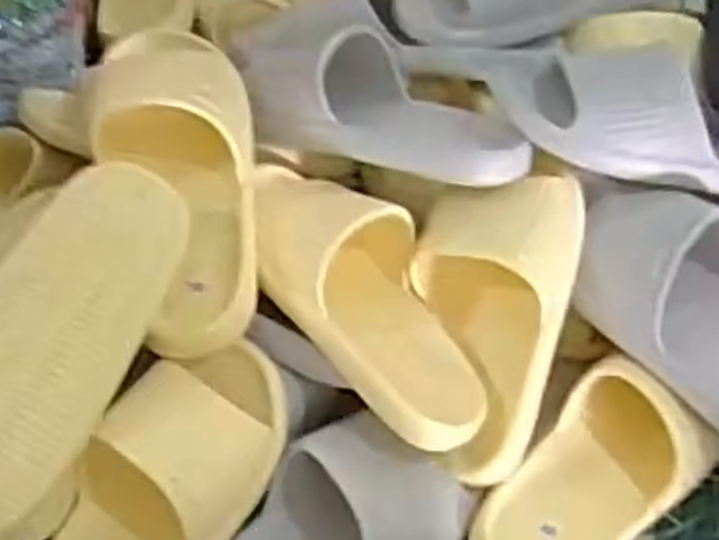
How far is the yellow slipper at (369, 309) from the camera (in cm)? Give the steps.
Edge pixels: (256, 169), (483, 423)
Physical size parallel to the image plane ≈ 22.4 cm
Size in the image = √((483 − 256)² + (423 − 169)²) = 341 px
Focal length ≈ 1020 px
Distance from the camera = focal length × physical size / size in the image = 1020 × 22.4 / 341 = 67.0 cm
